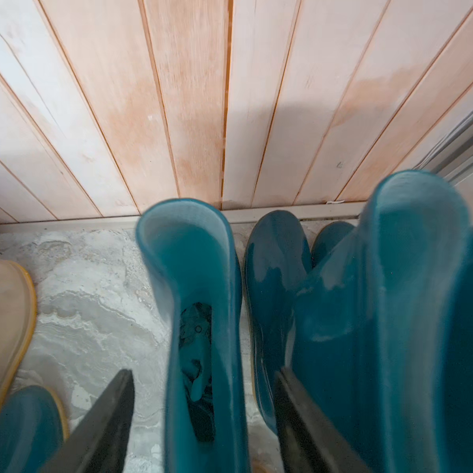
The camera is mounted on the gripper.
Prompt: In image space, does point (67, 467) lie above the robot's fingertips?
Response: No

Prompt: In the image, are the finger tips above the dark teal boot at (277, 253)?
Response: No

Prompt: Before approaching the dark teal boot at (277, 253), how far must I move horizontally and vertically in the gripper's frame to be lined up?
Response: 8.8cm to the right; 8.3cm down

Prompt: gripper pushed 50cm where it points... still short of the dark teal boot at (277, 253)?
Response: No

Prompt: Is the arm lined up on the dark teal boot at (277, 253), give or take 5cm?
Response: No

